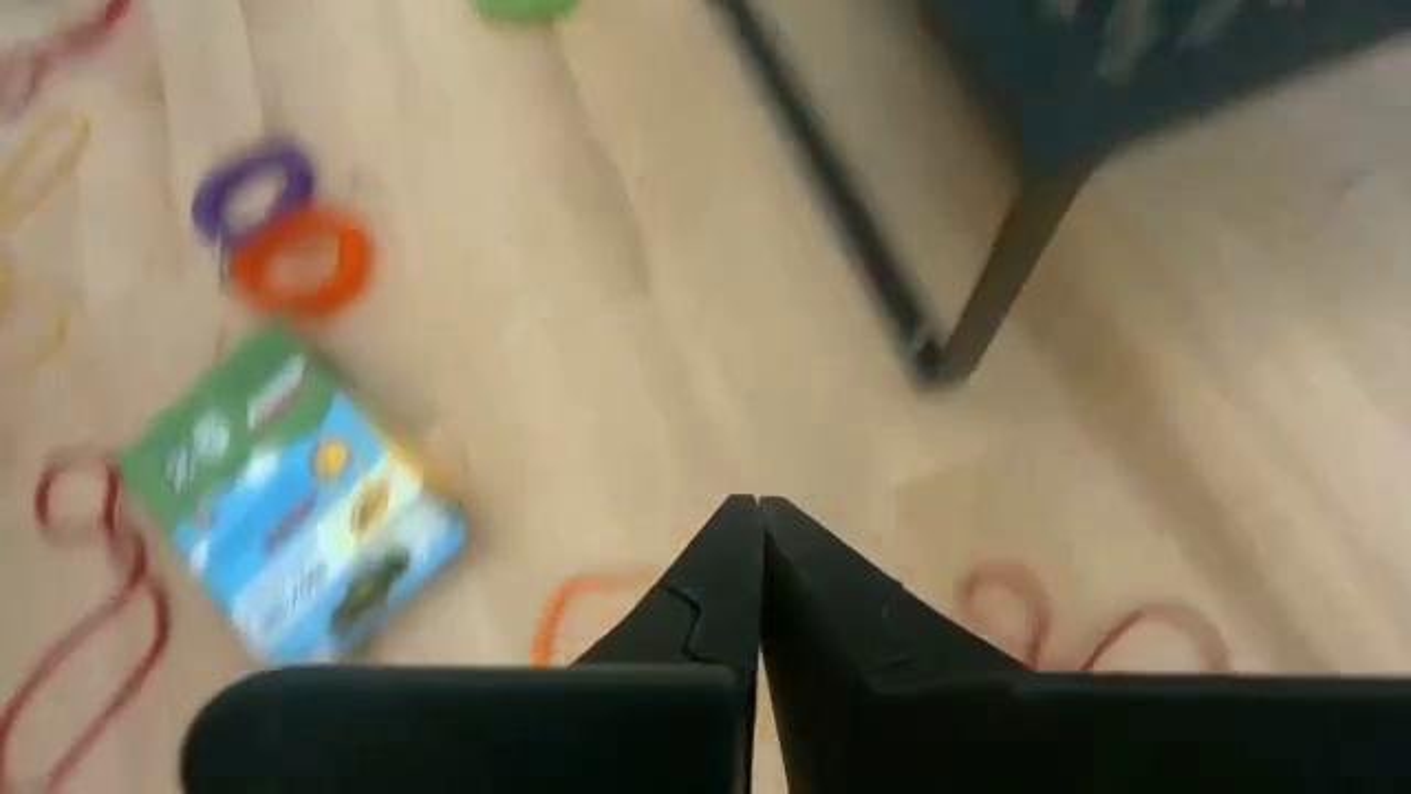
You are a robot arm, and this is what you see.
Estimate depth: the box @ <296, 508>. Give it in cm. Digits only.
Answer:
23.4
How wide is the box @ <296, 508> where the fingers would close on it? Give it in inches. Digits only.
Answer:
2.9
